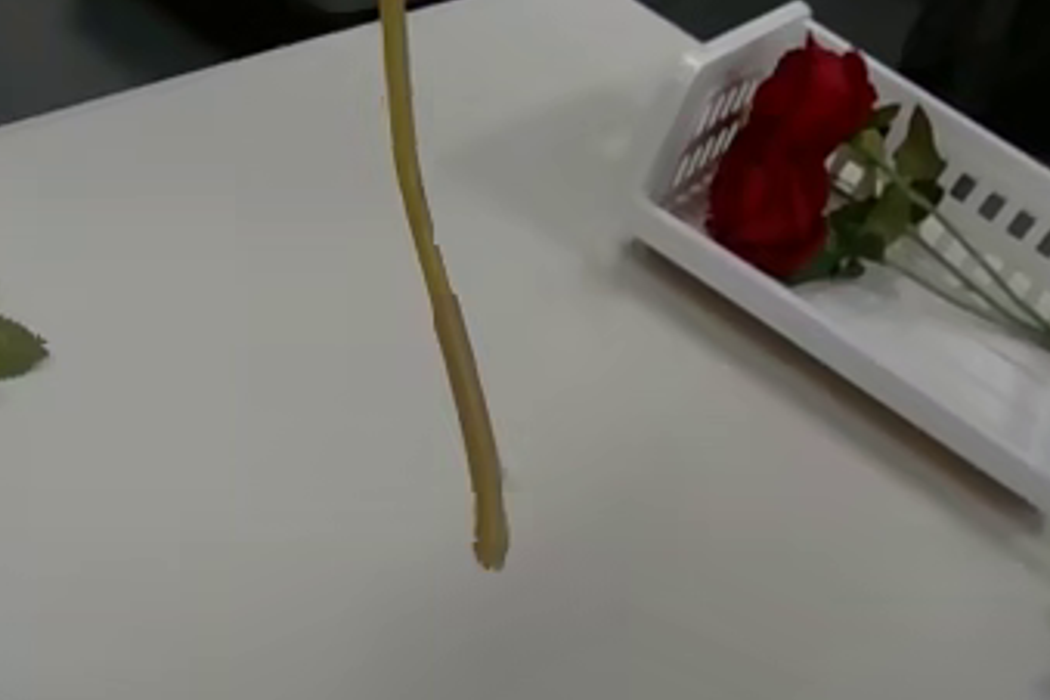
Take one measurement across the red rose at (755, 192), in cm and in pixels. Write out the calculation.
Actual size ≈ 8.2 cm
Endpoints: (715, 170), (826, 232)
Size in the image = √((826 - 715)² + (232 - 170)²) = 127 px
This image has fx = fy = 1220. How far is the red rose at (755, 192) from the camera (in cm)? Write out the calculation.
Depth = focal length × actual size / size in the image = 1220 × 8.2 / 127 = 78.8 cm
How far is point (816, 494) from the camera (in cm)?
64.6
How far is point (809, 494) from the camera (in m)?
0.645
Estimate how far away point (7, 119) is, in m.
1.850
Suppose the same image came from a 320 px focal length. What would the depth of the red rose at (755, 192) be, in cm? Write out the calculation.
Depth = focal length × actual size / size in the image = 320 × 8.2 / 127 = 20.7 cm
